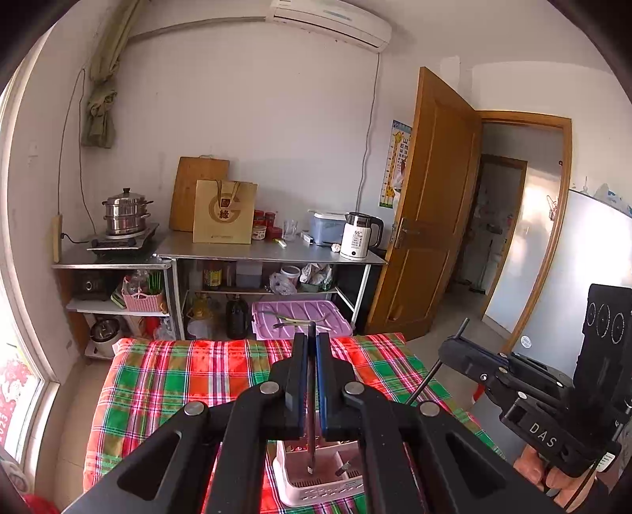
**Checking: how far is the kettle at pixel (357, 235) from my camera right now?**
About 122.4 cm.

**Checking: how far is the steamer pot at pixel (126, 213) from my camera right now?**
About 89.6 cm.

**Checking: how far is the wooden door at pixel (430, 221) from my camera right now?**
About 139.8 cm.

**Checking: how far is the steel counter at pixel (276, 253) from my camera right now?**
About 120.4 cm.

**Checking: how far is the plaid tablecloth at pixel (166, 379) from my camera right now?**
About 40.4 cm.

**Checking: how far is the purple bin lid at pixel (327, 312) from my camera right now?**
About 149.9 cm.

